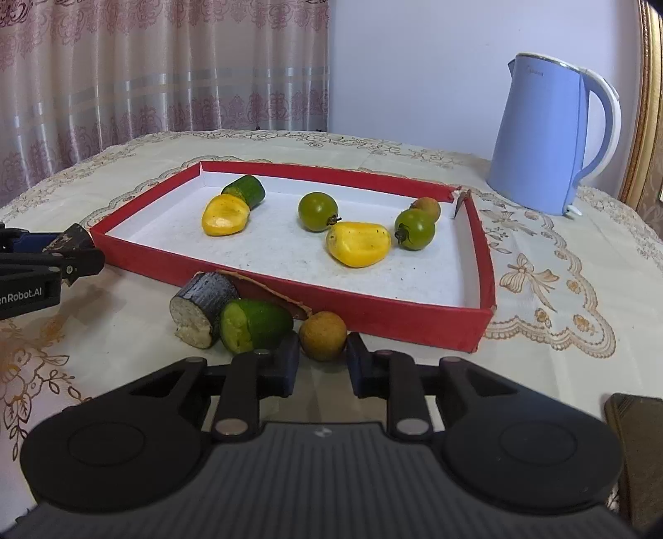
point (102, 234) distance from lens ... 8in
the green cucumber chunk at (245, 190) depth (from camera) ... 11in
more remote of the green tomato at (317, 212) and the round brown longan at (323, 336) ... the green tomato
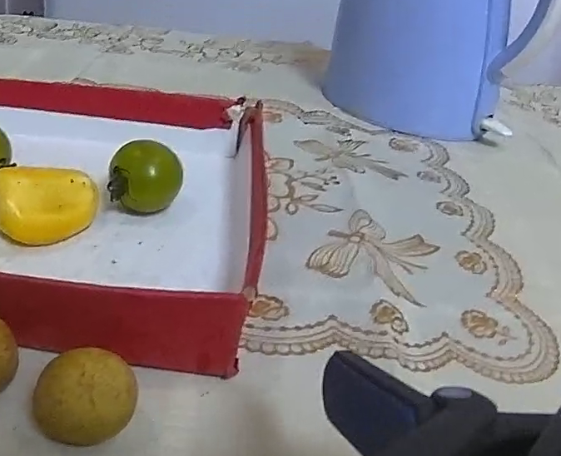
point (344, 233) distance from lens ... 12in
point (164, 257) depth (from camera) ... 10in
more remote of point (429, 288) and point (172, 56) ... point (172, 56)
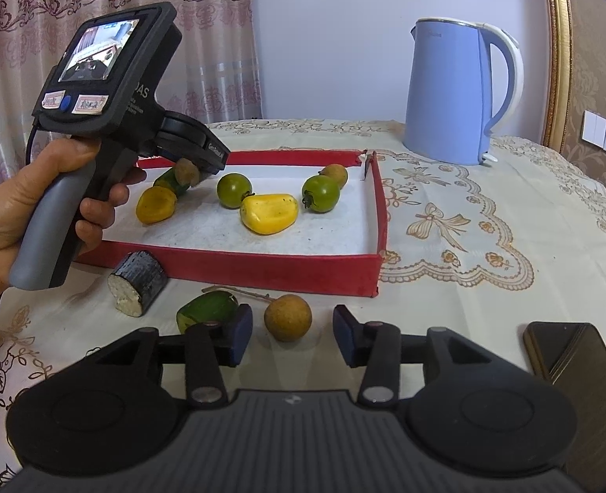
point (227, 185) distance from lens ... 11in
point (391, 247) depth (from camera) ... 9in
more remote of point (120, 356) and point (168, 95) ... point (168, 95)
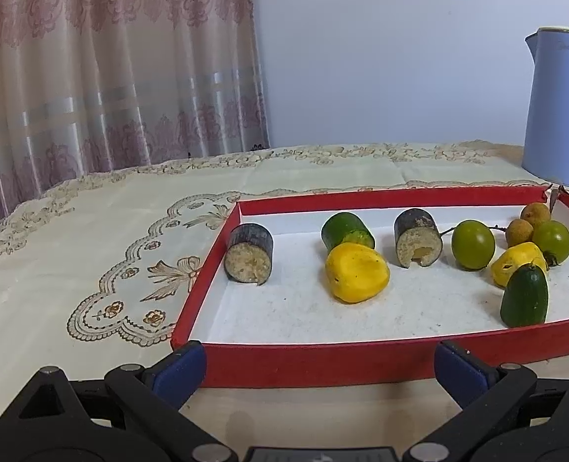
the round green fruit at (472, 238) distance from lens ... 9in
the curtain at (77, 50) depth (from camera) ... 31in
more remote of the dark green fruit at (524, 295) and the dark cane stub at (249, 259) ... the dark cane stub
